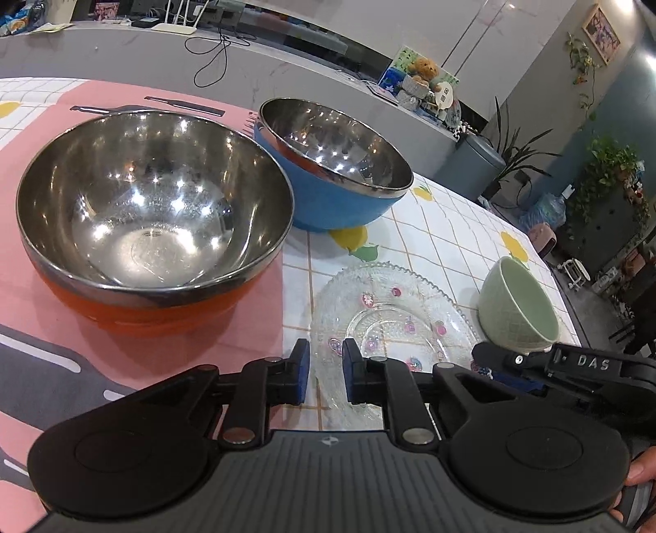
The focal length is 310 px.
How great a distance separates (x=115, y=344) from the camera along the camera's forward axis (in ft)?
0.419

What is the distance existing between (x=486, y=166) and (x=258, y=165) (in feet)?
4.670

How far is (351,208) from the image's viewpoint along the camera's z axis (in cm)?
20.6

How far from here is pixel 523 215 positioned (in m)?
2.030

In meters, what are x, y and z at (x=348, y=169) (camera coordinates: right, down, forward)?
(0.018, -0.092, 0.258)

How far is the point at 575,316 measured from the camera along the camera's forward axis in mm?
1569

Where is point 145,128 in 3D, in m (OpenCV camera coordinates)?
(-0.103, -0.082, 0.136)

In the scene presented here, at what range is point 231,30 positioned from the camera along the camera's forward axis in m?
1.061

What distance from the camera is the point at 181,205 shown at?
155 mm

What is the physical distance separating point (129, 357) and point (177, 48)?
4.393ft

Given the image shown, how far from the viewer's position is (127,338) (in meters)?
0.133

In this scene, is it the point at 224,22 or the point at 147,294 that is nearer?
the point at 147,294

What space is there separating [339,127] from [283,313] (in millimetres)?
175

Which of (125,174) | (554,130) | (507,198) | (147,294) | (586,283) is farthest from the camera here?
(586,283)

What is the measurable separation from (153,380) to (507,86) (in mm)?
2022

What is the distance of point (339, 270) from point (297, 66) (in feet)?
3.961

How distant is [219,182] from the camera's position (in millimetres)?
160

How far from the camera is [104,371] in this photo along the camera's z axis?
0.384ft

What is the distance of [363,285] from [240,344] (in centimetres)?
10.2

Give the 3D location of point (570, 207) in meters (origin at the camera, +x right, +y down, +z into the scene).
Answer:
(1.941, -0.530, 1.843)

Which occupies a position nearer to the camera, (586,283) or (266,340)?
(266,340)

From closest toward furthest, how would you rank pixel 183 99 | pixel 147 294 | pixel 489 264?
1. pixel 147 294
2. pixel 183 99
3. pixel 489 264

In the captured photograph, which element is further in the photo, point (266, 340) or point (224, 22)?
point (224, 22)
